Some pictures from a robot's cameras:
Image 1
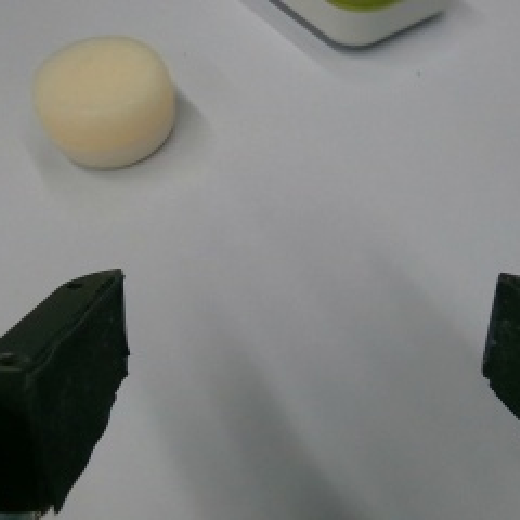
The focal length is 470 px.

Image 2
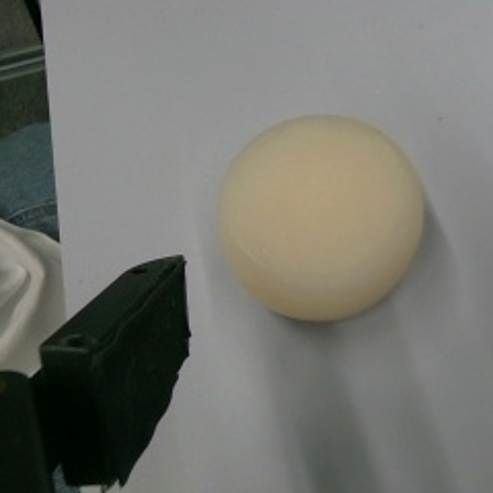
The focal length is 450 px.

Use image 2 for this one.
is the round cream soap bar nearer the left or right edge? right
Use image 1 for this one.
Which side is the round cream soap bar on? left
